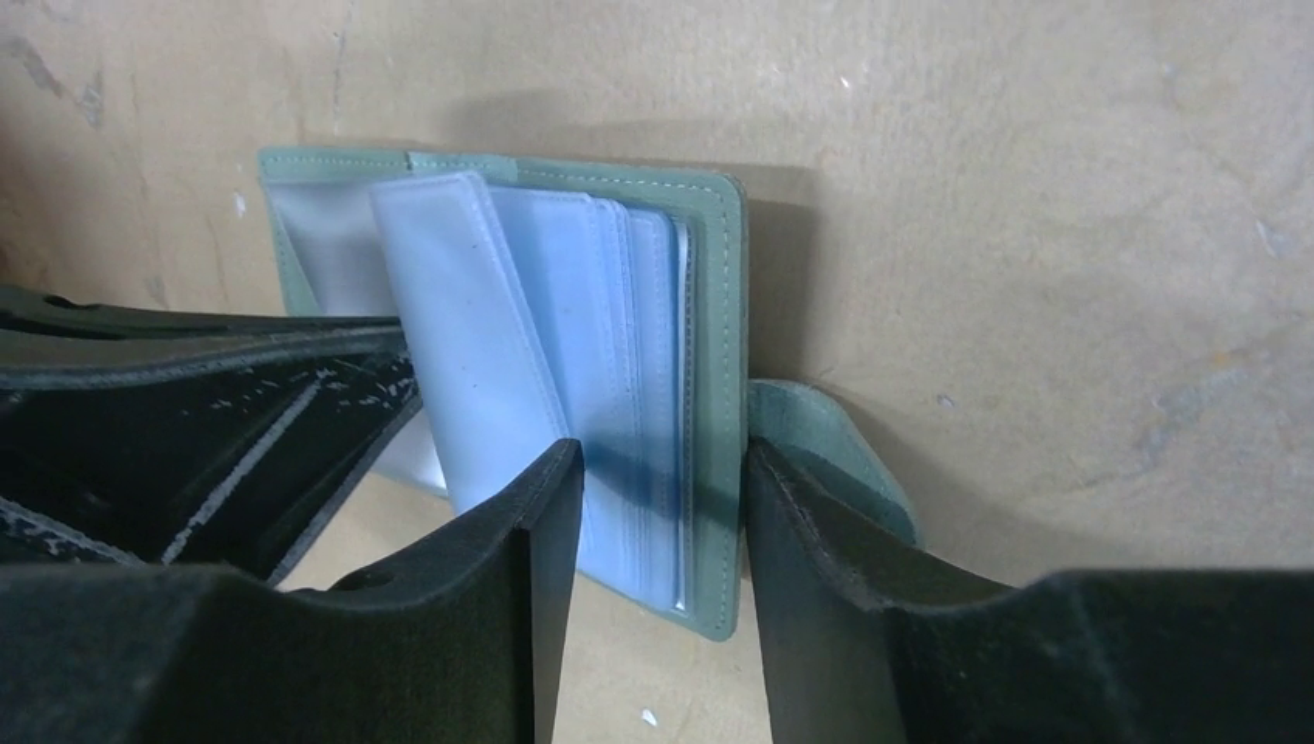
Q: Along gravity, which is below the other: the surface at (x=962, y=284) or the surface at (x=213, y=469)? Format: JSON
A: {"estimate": "surface at (x=962, y=284)"}
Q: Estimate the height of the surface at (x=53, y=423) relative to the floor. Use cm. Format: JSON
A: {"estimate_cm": 8.5}
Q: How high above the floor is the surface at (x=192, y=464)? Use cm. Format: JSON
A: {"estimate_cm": 6.7}
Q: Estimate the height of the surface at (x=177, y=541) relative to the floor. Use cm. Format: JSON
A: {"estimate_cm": 7.6}
